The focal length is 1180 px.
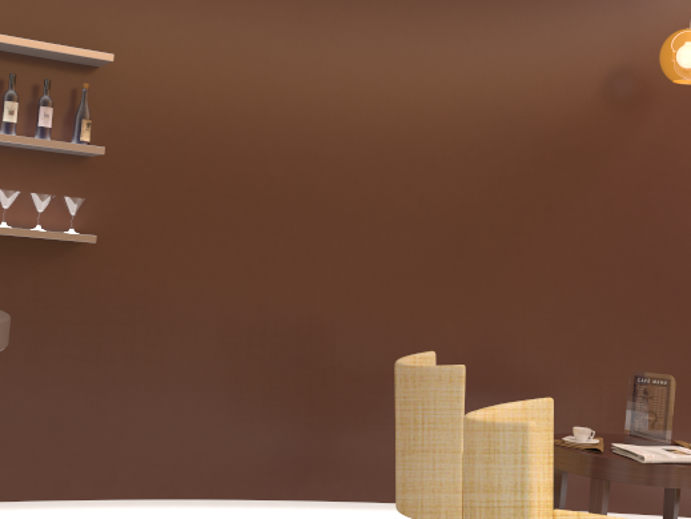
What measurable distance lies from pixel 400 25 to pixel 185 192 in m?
1.48

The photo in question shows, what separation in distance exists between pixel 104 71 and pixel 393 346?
2.08 meters

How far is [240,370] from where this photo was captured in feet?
20.5

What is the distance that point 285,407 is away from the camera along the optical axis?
6.33 m

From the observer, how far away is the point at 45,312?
19.3ft

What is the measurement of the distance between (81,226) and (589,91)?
2866 millimetres

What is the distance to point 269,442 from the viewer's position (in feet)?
20.7

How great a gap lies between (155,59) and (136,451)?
1.98 metres

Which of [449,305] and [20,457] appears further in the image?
[449,305]

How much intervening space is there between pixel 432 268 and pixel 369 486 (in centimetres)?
124

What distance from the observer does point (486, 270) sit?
655 cm

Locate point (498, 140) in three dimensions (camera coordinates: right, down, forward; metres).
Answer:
(0.86, -0.67, 6.56)

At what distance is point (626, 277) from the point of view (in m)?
6.64

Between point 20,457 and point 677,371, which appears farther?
point 677,371

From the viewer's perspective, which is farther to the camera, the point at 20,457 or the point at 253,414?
the point at 253,414

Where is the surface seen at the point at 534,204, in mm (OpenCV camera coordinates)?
(1064, -311, 6583)

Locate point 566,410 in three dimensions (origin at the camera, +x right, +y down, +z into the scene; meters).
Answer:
(1.25, 0.86, 6.61)

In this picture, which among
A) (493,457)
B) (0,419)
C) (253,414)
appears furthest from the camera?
(253,414)

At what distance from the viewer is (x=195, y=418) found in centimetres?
619

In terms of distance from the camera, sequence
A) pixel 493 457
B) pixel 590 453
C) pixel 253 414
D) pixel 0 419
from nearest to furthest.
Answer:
pixel 493 457 < pixel 590 453 < pixel 0 419 < pixel 253 414

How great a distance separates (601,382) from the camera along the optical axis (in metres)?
6.63

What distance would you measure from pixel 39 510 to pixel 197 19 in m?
2.59

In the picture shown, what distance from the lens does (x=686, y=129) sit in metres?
6.66
